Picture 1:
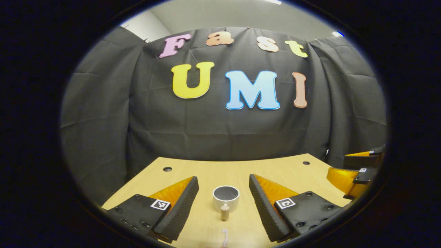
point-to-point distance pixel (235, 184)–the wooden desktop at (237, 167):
0.17 metres
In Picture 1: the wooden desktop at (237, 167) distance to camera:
0.62 metres
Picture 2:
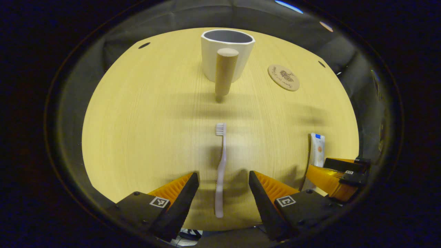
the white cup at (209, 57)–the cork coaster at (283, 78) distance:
0.20 metres
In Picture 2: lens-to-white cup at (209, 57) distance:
0.14 metres
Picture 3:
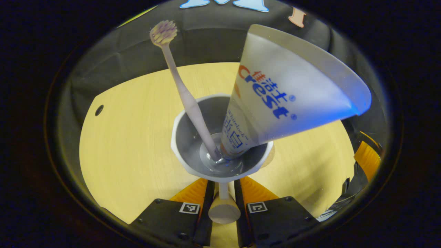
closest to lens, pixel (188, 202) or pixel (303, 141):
pixel (188, 202)
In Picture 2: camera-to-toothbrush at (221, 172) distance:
0.16 metres
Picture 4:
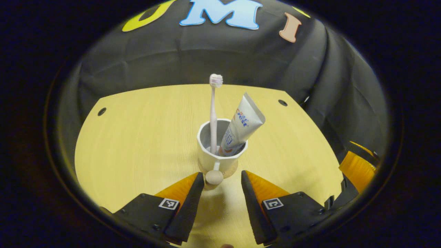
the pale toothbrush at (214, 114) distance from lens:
0.15 metres
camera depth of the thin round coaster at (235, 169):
0.25 metres
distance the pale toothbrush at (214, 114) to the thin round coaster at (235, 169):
0.18 metres
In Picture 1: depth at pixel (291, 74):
0.63 metres
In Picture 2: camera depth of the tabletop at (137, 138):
0.16 metres
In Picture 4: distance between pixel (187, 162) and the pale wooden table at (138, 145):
0.16 metres
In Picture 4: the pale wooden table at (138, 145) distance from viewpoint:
0.24 metres
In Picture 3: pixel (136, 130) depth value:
0.22 metres
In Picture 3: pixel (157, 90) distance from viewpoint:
0.29 metres
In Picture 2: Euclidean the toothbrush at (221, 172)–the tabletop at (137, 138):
0.17 metres
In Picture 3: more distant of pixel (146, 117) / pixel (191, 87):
pixel (191, 87)
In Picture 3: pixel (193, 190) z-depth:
0.09 metres
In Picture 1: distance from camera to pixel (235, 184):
0.46 metres
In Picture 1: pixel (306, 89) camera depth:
0.60 metres
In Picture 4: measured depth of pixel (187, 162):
0.24 metres
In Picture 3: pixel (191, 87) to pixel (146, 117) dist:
0.16 metres
